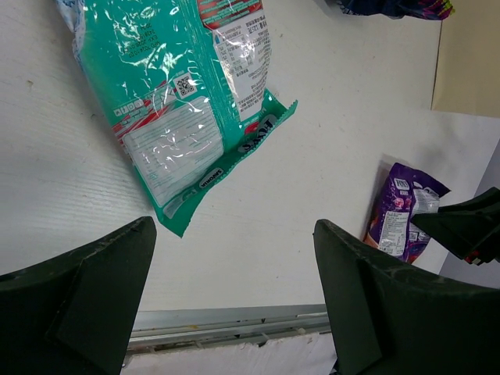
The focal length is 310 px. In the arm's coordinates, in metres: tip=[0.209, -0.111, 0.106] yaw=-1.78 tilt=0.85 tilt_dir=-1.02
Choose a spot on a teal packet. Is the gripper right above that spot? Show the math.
Teal packet: pixel (174, 69)
Going straight down, the gripper lands at: (168, 187)
Gap right in the picture ≈ 0.007 m
Gap up in the picture ≈ 0.072 m
Picture right, in the arm's axes = (cos(yaw), sin(yaw)) = (cos(-1.78), sin(-1.78)) = (-0.208, -0.978)
Picture up, in the arm's axes = (-sin(yaw), cos(yaw)) = (0.978, -0.208)
Move = gap right × picture right + gap up × picture up = 0.007 × (-0.208, -0.978) + 0.072 × (0.978, -0.208) = (0.069, -0.022) m
New position = tip + move = (0.209, -0.111) + (0.069, -0.022) = (0.278, -0.133) m
Distance to move = √(0.069² + (-0.022)²) = 0.072 m
Lined up (within 0.02 m)? 0.072 ≥ 0.02, so no
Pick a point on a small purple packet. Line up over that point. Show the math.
Small purple packet: pixel (410, 193)
Going straight down, the gripper lands at: (168, 187)
Gap right in the picture ≈ 0.336 m
Gap up in the picture ≈ -0.077 m
Picture right, in the arm's axes = (cos(yaw), sin(yaw)) = (cos(-1.78), sin(-1.78)) = (-0.208, -0.978)
Picture up, in the arm's axes = (-sin(yaw), cos(yaw)) = (0.978, -0.208)
Move = gap right × picture right + gap up × picture up = 0.336 × (-0.208, -0.978) + (-0.077) × (0.978, -0.208) = (-0.145, -0.313) m
New position = tip + move = (0.209, -0.111) + (-0.145, -0.313) = (0.064, -0.424) m
Distance to move = √((-0.145)² + (-0.313)²) = 0.345 m
Lined up already (within 0.02 m)? 0.345 ≥ 0.02, so no
